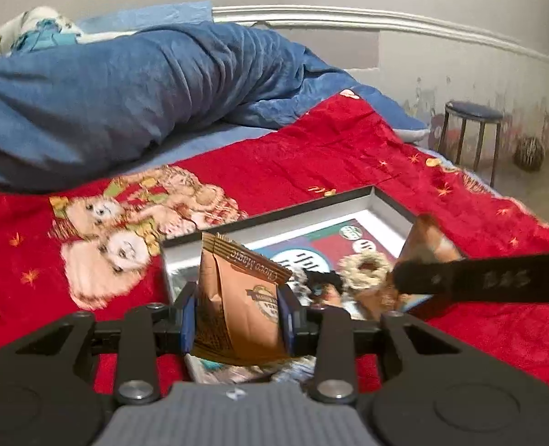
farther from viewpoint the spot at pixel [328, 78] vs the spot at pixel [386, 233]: The spot at pixel [328, 78]
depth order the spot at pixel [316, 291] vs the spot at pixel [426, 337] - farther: The spot at pixel [316, 291]
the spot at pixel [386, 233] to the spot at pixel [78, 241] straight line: 43.9 centimeters
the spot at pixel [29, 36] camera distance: 64.6 centimeters
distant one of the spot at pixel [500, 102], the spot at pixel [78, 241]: The spot at pixel [500, 102]
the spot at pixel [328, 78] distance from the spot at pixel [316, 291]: 76.1 centimeters
